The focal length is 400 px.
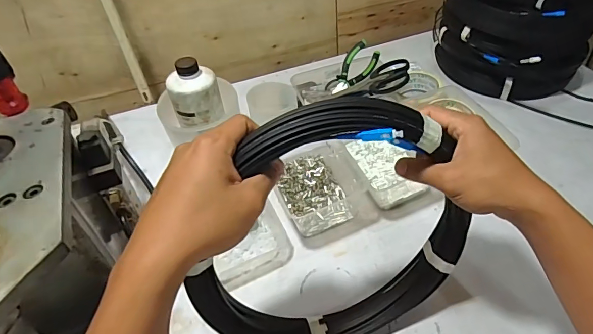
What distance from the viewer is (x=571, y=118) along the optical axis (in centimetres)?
64.9

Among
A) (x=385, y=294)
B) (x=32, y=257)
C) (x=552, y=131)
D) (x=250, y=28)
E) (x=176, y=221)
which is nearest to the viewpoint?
(x=176, y=221)

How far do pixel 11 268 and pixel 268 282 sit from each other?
0.283 meters

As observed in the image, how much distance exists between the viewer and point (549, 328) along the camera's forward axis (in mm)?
426

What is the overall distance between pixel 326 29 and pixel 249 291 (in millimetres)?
679

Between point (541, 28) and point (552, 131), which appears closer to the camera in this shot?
point (552, 131)

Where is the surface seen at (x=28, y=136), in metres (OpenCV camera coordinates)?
(-0.257, -0.031, 0.423)

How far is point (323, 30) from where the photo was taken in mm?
968

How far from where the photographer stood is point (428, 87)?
0.732 m

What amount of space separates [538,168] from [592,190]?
8.5 cm

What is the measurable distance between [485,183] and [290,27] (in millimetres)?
715

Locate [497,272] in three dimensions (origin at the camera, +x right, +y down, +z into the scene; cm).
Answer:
(24.8, 13.0, 47.6)

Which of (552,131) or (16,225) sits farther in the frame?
(552,131)

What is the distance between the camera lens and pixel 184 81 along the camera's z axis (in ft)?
1.961

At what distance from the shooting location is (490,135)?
0.344 metres

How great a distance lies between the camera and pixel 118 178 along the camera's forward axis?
495 millimetres

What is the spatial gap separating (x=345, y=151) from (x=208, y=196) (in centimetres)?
40.5

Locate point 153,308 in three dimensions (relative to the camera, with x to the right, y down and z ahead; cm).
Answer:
(-8.6, 8.6, 26.3)

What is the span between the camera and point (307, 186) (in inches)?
24.26

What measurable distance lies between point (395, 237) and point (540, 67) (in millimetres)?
520

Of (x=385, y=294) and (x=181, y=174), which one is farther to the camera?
(x=385, y=294)

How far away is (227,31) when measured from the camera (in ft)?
2.869

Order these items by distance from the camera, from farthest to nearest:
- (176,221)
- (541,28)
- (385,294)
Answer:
(541,28) → (385,294) → (176,221)
